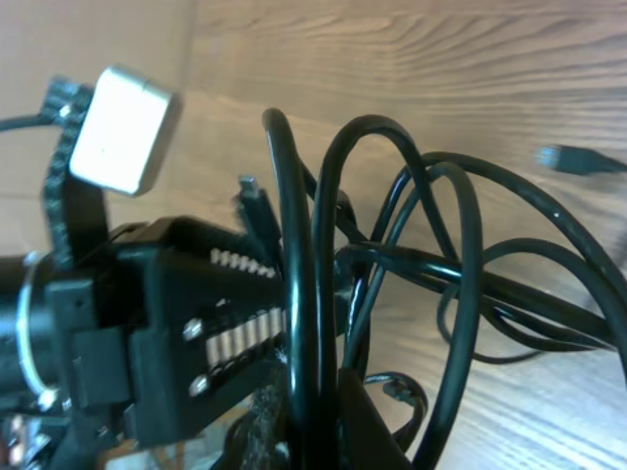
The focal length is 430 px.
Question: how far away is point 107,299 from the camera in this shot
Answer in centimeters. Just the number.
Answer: 13.6

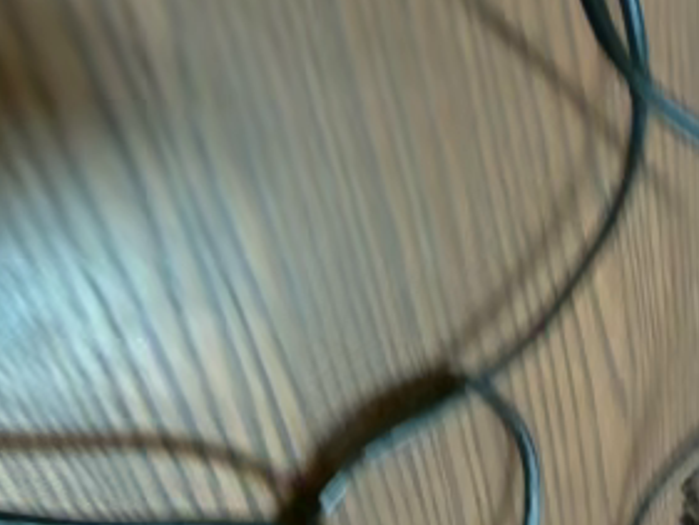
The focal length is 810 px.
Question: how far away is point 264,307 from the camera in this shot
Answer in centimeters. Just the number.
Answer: 18.5

